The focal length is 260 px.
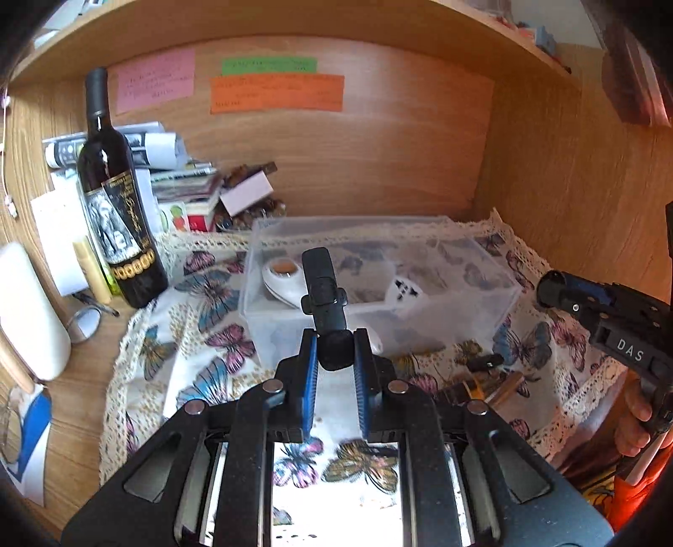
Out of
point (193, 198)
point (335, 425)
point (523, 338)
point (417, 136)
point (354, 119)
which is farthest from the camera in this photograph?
point (417, 136)

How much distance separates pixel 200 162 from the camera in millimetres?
338

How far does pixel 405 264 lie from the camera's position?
359 mm

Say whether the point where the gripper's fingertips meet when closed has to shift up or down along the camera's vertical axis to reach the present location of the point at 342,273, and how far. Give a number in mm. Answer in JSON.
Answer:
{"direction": "up", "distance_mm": 32}

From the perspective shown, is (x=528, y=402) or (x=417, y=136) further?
(x=417, y=136)

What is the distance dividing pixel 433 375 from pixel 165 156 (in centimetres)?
37.2

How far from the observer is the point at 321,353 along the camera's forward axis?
11.6cm

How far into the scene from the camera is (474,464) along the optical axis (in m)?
0.044

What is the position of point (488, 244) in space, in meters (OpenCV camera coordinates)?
(0.287, -0.051, 0.425)

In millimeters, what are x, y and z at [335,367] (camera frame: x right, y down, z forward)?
(-1, 46, 119)

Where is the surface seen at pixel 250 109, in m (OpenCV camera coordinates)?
(-0.131, -0.247, 0.322)

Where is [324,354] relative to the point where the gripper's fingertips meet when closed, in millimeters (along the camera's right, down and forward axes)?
(-6, 4, -14)

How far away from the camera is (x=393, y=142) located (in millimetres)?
406

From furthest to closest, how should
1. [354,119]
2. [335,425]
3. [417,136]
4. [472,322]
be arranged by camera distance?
[417,136] → [354,119] → [472,322] → [335,425]

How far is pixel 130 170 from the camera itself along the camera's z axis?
0.191 meters

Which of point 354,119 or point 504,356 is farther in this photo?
point 354,119

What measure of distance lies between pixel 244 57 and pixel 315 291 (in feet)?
1.236

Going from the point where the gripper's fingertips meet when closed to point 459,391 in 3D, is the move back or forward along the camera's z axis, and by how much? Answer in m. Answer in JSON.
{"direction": "forward", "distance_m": 0.050}

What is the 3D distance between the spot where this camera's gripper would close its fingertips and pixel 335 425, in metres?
0.092

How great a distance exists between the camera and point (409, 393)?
0.072 metres

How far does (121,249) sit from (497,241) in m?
0.584

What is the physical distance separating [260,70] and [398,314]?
382 mm

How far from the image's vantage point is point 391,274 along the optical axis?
1.105 ft

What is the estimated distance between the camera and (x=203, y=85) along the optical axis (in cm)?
27.5

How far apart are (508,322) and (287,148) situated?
408mm

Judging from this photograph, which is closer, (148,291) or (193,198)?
(148,291)

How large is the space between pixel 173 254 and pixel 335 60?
37.3 centimetres
